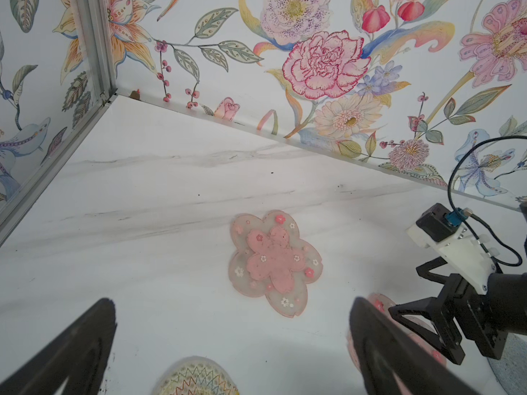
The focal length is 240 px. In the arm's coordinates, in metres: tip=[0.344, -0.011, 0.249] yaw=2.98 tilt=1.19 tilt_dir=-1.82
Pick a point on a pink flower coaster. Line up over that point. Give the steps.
Pink flower coaster: at (275, 264)
Where the gripper would land: (184, 372)
Error right in the picture ≈ 0.124 m
Error up in the picture ≈ 0.125 m
Picture right, in the arm's axes = (cos(yaw), sin(yaw)) = (cos(2.98), sin(2.98)) = (-0.987, 0.161)
Picture up, in the arm's axes = (-sin(yaw), cos(yaw)) = (-0.161, -0.987)
Move = error right × picture right + error up × picture up = 0.124 × (-0.987, 0.161) + 0.125 × (-0.161, -0.987) = (-0.143, -0.103) m
New position = tip + move = (0.344, -0.011) + (-0.143, -0.103) = (0.201, -0.114) m
Distance to move = √((-0.143)² + (-0.103)²) = 0.176 m
Lined up already (within 0.02 m)? 0.176 ≥ 0.02, so no
